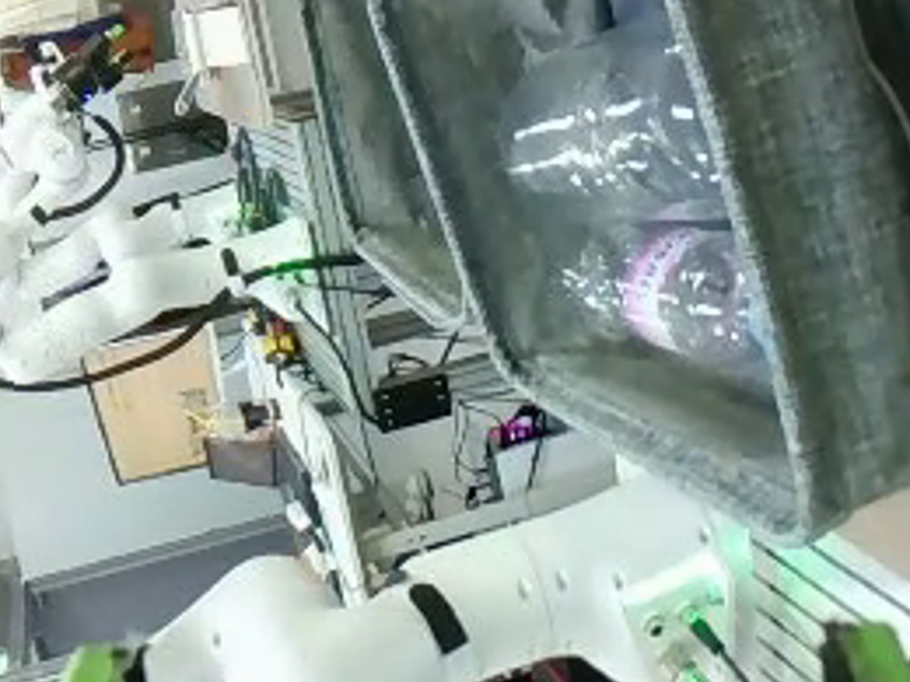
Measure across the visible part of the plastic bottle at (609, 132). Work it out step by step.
Physical size ≈ 8.1 cm
Edge pixels: (601, 37), (617, 215)
Apparent size = √((617 - 601)² + (215 - 37)²) = 179 px
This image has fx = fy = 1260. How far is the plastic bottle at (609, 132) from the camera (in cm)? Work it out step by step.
Depth = focal length · physical size / apparent size = 1260 · 8.1 / 179 = 57.0 cm
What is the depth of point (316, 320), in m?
2.365
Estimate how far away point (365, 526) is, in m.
2.431
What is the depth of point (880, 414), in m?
0.381
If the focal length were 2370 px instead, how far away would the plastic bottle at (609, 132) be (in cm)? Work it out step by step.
Depth = focal length · physical size / apparent size = 2370 · 8.1 / 179 = 107.2 cm
